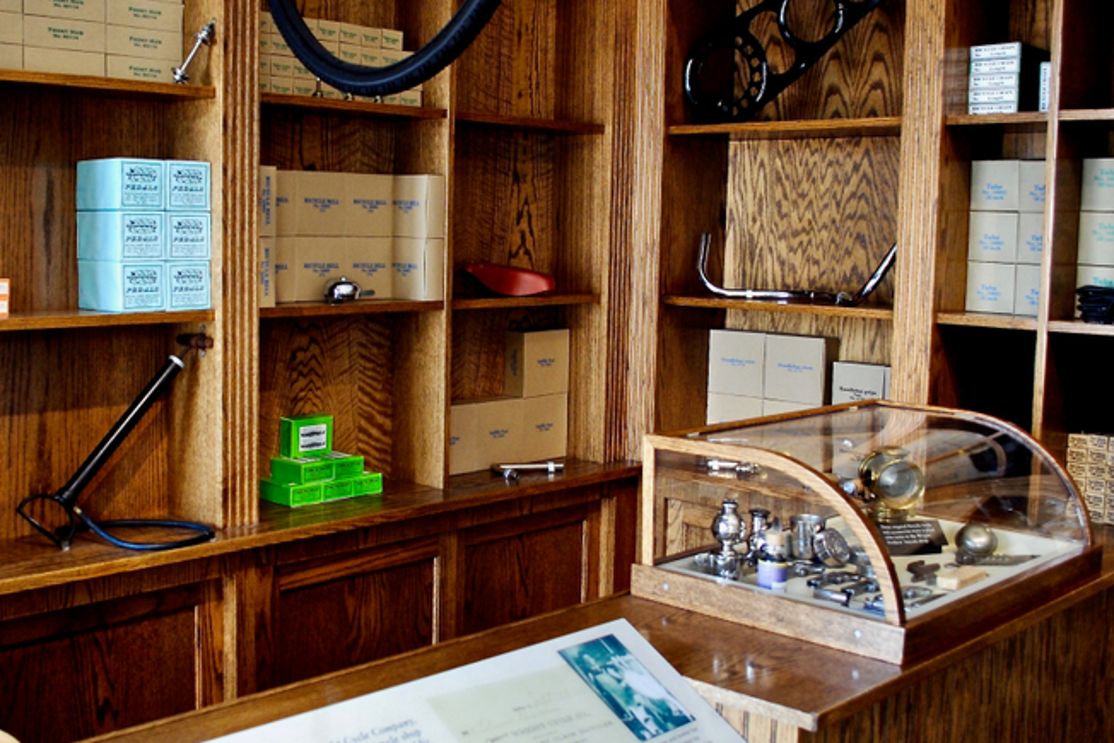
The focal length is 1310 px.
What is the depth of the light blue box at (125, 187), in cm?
286.7
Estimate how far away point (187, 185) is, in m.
2.92
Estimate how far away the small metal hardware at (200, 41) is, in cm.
293.0
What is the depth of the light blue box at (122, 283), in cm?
288.1
